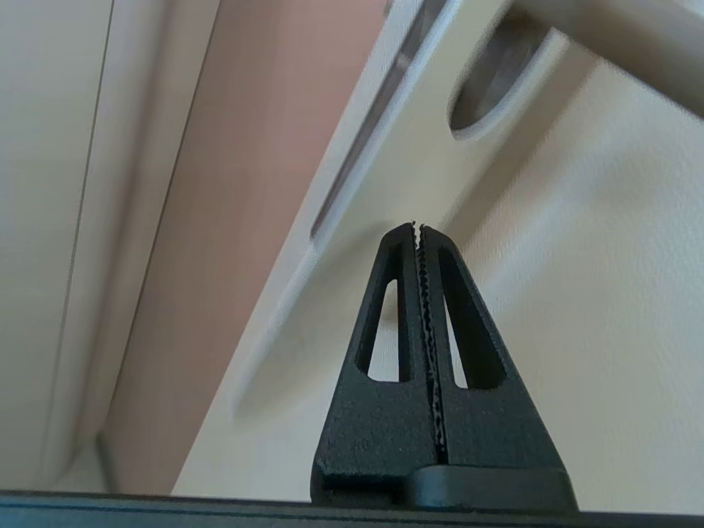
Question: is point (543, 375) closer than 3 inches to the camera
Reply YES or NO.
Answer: NO

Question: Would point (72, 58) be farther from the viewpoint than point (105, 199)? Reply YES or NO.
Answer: NO

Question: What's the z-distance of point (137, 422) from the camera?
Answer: 30.5 inches

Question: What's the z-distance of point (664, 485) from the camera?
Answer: 6.2 inches

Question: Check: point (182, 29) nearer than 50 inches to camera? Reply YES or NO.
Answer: YES

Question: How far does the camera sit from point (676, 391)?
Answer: 6.1 inches

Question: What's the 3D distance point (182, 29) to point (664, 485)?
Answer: 22.9 inches

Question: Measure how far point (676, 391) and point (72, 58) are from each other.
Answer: 20.5 inches

